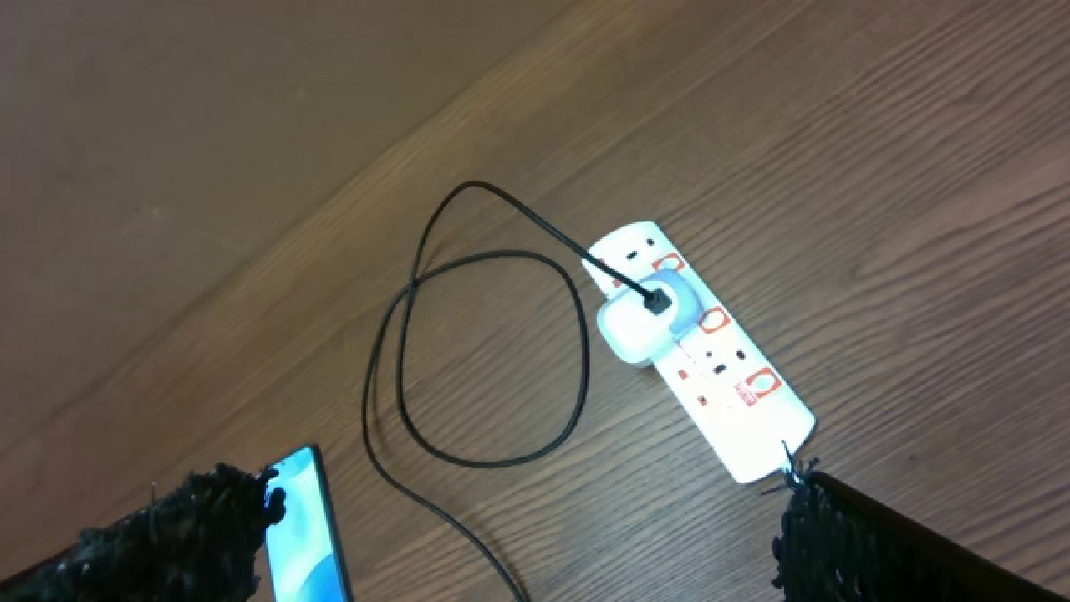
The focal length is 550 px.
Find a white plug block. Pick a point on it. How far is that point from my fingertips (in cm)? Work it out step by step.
Where the fingertips would meet: pixel (528, 498), depth ≈ 9.5 cm
White plug block: pixel (748, 412), depth ≈ 36.0 cm
Ahead = object depth - fingertip depth = 36.0 - 9.5 = 26.5 cm
Right of the fingertips ≈ 14.5 cm
Down from the fingertips ≈ 4.0 cm
Straight-line distance = √(ahead² + right² + down²) = √(26.5² + 14.5² + 4.0²) = 30.5 cm
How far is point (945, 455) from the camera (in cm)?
33.3
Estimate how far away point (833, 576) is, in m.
0.083
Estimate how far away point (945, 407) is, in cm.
33.9
